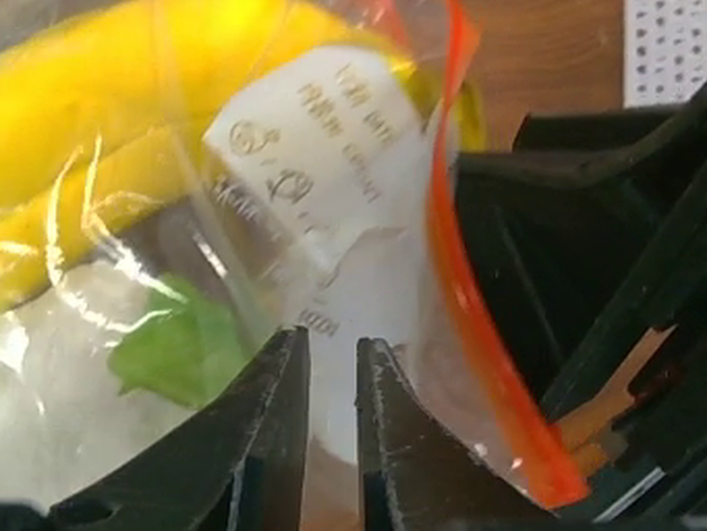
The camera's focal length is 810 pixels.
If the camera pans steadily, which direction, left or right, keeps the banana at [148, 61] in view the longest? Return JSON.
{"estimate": "left"}
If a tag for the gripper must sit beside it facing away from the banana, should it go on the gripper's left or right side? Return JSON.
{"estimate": "right"}
